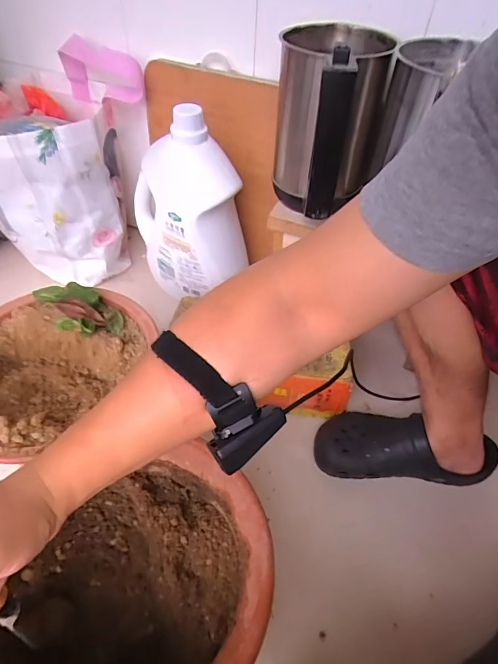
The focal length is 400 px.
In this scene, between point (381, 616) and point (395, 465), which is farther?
point (395, 465)

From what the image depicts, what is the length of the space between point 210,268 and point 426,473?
49.8cm

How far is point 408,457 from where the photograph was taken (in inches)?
23.01

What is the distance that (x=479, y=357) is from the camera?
0.440m

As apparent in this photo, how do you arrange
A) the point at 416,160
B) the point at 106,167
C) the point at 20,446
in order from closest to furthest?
the point at 416,160
the point at 20,446
the point at 106,167

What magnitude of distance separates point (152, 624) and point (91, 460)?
302 millimetres

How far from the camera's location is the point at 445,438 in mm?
554

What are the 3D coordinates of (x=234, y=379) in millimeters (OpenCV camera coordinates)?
(-11, 36, 308)

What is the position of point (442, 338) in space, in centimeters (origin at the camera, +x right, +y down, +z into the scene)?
(20.4, 0.7, 42.4)

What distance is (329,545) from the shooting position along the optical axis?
0.590 m

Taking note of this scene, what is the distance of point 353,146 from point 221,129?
27.4cm

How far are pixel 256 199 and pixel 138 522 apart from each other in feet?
1.901

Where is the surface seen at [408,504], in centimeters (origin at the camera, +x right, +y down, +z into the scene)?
(25.3, 27.4, 63.8)

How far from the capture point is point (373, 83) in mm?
502

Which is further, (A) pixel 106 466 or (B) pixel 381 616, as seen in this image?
(B) pixel 381 616

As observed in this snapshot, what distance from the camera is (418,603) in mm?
518

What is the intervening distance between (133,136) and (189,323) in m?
0.699

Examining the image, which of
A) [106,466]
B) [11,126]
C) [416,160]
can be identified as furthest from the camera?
[11,126]

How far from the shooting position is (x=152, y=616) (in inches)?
18.01

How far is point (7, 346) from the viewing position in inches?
22.26

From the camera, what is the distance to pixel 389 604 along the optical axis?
0.519 meters

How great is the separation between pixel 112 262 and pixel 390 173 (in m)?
0.736

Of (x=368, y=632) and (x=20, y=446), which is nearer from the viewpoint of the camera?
(x=20, y=446)
